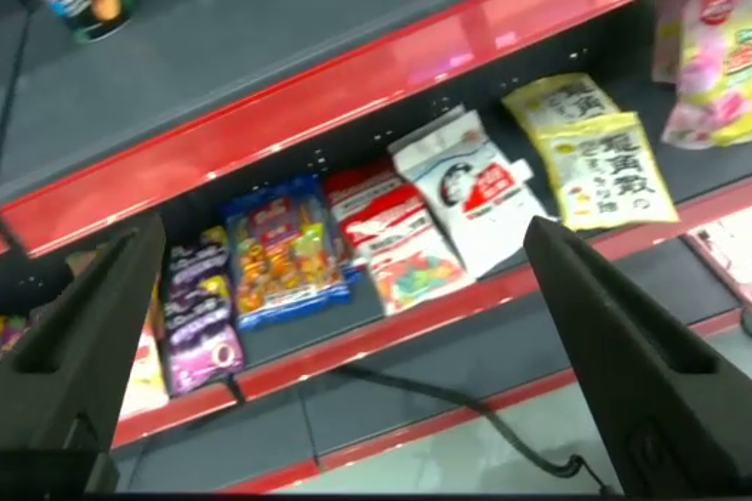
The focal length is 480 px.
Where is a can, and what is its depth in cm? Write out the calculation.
Pixel: (92, 7)
Endpoints: (56, 13), (130, 13)
Apparent size = 130 - 56 = 74 px
Physical size ≈ 5.9 cm
Depth = focal length × physical size / apparent size = 480 × 5.9 / 74 = 38.3 cm
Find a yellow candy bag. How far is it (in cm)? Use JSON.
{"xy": [596, 155], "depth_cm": 65.7}
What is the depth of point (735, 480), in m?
0.065
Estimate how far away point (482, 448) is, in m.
0.953
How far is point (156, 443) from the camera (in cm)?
104.7
